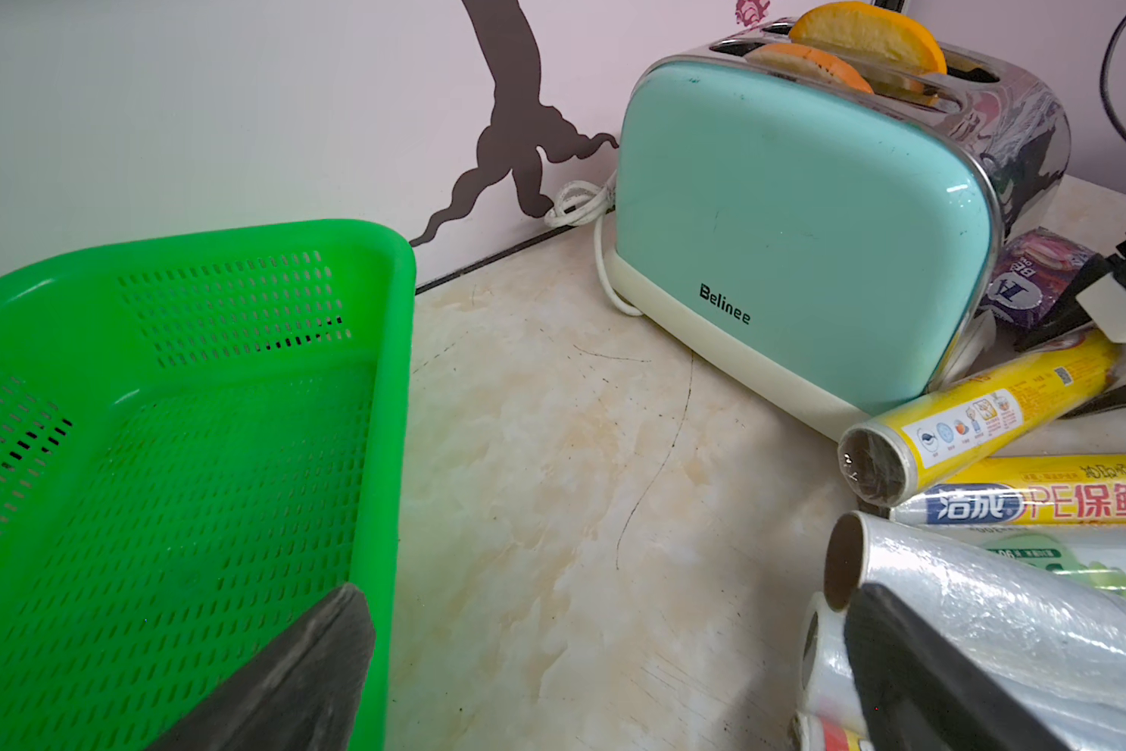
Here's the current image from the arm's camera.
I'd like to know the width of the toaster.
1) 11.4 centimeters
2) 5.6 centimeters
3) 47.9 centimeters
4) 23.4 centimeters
4
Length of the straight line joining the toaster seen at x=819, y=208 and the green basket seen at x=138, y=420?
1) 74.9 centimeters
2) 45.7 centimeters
2
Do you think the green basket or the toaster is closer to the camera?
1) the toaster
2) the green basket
1
